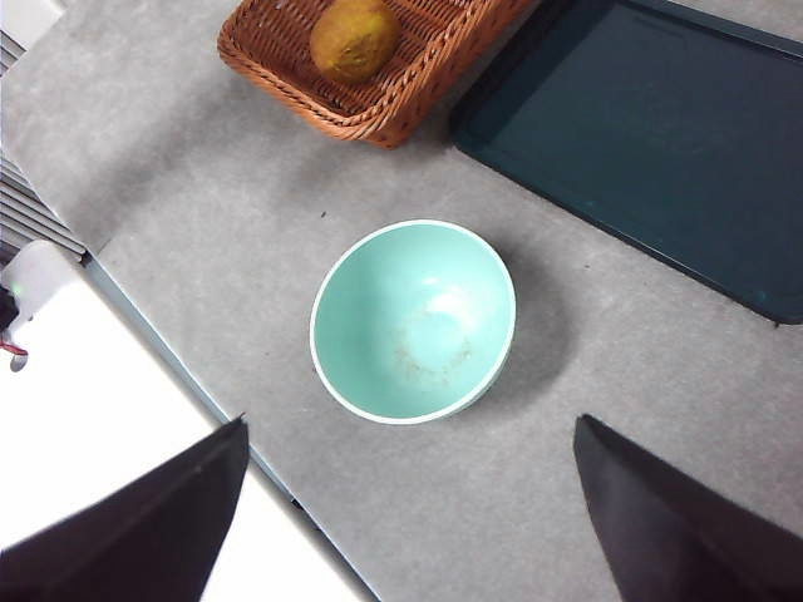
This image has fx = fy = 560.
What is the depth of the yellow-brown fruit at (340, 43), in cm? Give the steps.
Actual span ≈ 6.4 cm
Edge pixels: (309, 43), (397, 43)
Span in the image = 397 - 309 = 88 px
Depth = focal length · actual span / span in the image = 560 · 6.4 / 88 = 40.7 cm
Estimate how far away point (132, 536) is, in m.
0.08
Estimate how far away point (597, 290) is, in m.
0.34
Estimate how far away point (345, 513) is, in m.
0.34
